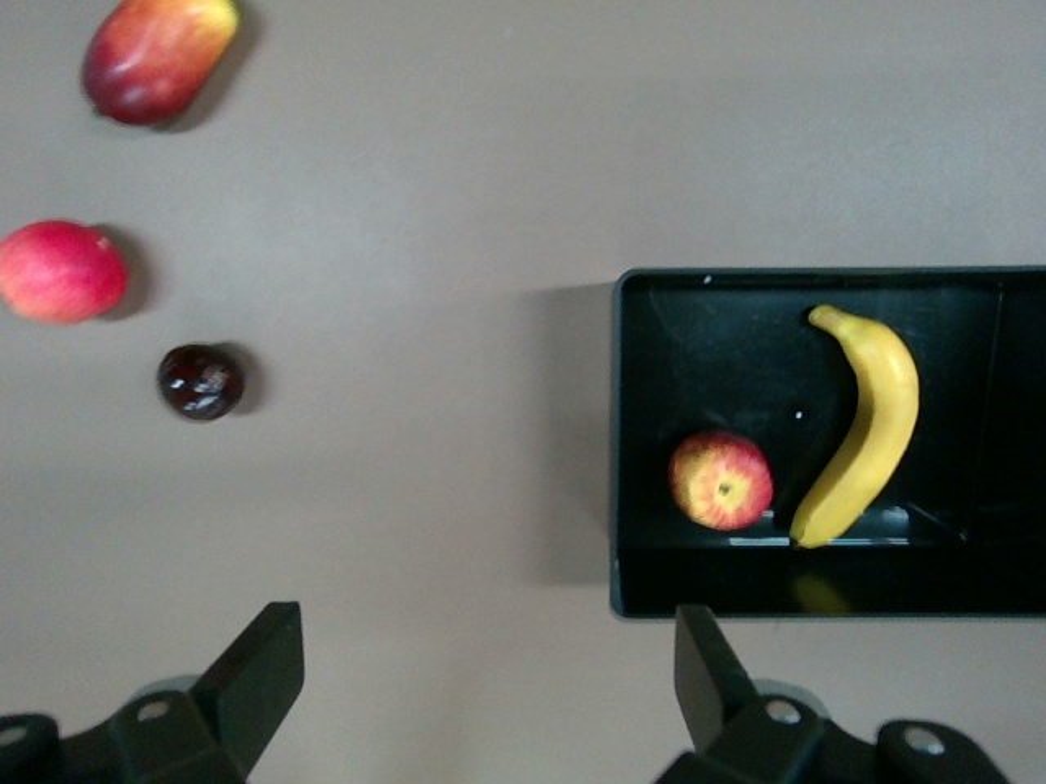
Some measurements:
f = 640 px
1. Once the photo is flipped top to bottom, which side of the frame holds the banana, right or left?
right
2. Because of the banana, which side of the frame is the safe lane, right or left?
left
